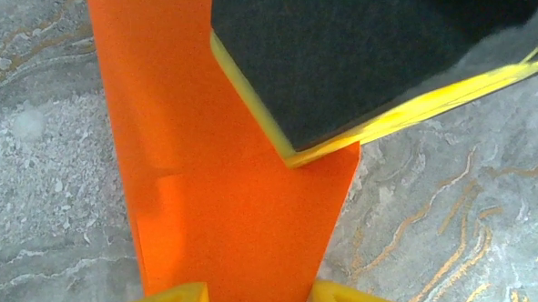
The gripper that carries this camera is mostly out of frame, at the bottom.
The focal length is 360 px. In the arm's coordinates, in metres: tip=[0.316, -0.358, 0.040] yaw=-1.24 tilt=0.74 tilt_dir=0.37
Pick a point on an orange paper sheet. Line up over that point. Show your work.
Orange paper sheet: pixel (239, 223)
Where the gripper would land: (258, 297)
Offset right in the picture ≈ -0.005 m
Offset up in the picture ≈ 0.022 m
Picture right, in the arm's axes = (cos(yaw), sin(yaw)) = (cos(-1.24), sin(-1.24)) = (0.325, -0.946)
Picture up, in the arm's axes = (-sin(yaw), cos(yaw)) = (0.946, 0.325)
Move = offset right × picture right + offset up × picture up = -0.005 × (0.325, -0.946) + 0.022 × (0.946, 0.325) = (0.019, 0.012) m
New position = tip + move = (0.316, -0.358) + (0.019, 0.012) = (0.335, -0.346) m
Distance to move = √(0.019² + 0.012²) = 0.022 m
Already lined up (within 0.02 m)? 0.022 ≥ 0.02, so no
